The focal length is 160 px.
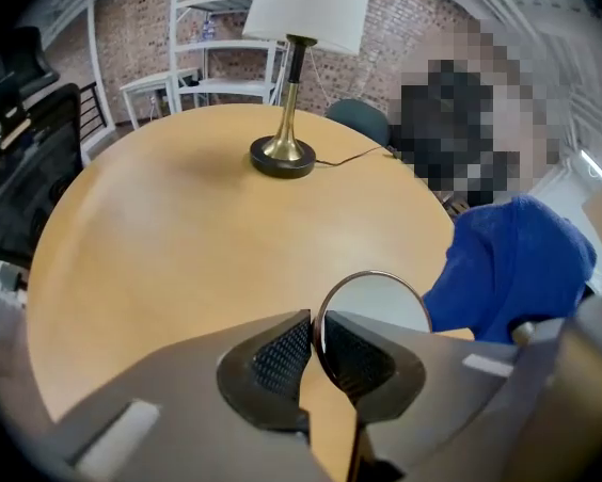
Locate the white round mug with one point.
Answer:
(381, 300)

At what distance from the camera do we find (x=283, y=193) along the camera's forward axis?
10.12 inches

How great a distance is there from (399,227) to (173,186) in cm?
40.8

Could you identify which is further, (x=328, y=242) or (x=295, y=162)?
(x=295, y=162)

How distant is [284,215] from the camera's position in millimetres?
233

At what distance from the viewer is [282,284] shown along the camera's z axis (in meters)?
0.181

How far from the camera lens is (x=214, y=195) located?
23.0 cm

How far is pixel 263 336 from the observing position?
7.2 cm

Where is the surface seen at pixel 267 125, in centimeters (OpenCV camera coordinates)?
(-10.0, -32.5, 39.3)

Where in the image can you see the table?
(162,233)

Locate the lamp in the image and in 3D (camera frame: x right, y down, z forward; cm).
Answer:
(285, 156), at (-2.9, -15.1, 26.8)

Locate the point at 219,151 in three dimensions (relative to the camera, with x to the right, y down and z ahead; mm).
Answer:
(-171, -182, 291)

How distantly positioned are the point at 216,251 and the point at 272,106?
2.021 ft

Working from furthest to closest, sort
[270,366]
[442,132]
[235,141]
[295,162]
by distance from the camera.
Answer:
[442,132] → [235,141] → [295,162] → [270,366]

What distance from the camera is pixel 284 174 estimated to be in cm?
27.1

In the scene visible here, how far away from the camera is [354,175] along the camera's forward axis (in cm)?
33.2

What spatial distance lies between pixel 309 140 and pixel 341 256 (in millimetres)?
336

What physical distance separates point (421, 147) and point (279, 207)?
0.852 meters

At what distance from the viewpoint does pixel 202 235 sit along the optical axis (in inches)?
7.63

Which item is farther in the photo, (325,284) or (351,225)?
(351,225)
